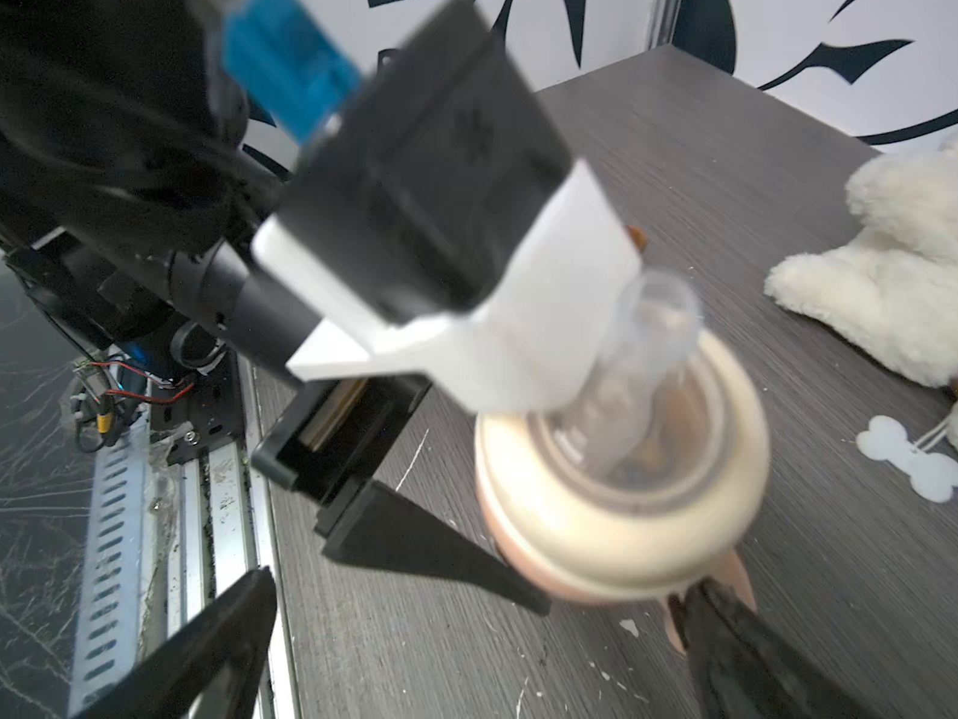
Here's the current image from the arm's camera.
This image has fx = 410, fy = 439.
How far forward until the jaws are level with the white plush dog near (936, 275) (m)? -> I'd say 0.195 meters.
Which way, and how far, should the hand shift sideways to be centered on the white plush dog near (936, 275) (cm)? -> 28.4 centimeters to the right to line up with the white plush dog near (936, 275).
